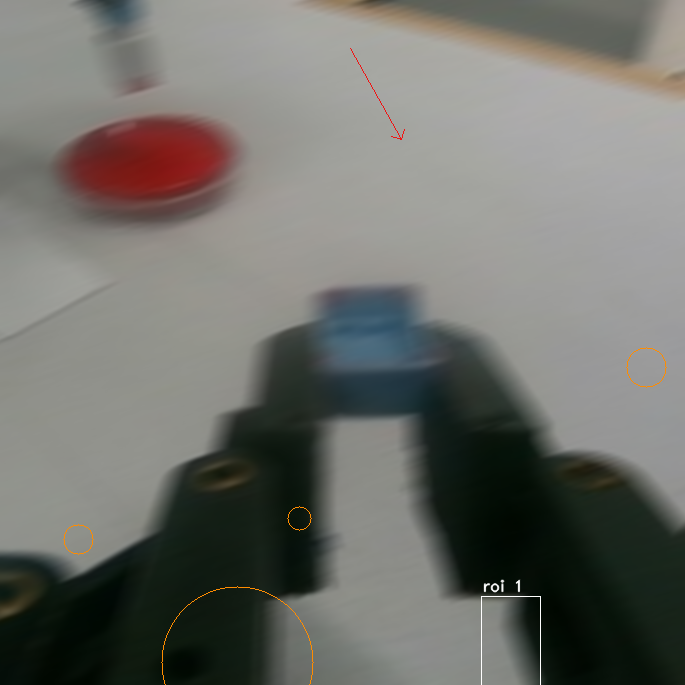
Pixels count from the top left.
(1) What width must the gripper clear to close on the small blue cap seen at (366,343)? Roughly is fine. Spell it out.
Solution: eighteen millimetres
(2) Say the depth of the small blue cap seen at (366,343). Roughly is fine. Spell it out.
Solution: one hundred two millimetres
